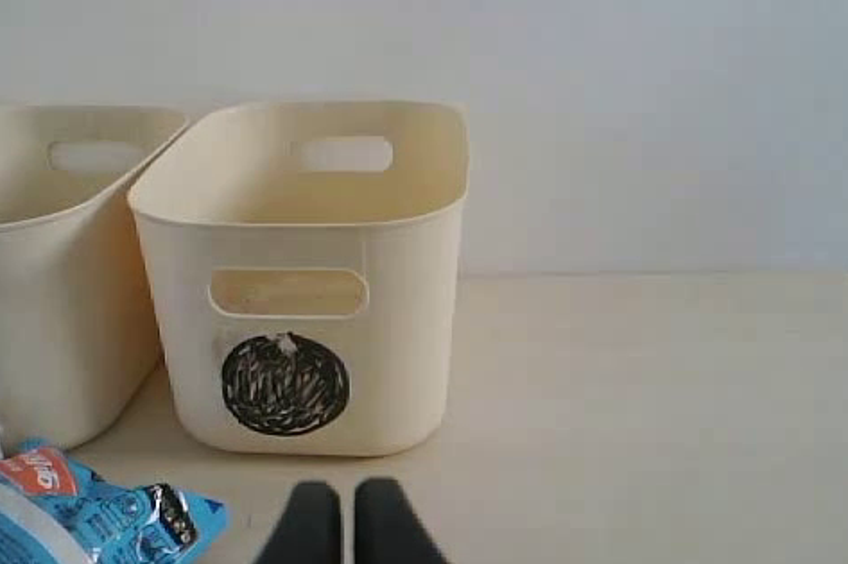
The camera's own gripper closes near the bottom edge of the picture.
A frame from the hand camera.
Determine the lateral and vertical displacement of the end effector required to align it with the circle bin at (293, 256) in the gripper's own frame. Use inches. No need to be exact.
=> Left by 1 in and down by 2 in.
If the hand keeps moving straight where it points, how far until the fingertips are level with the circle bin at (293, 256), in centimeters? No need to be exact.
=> 30 cm.
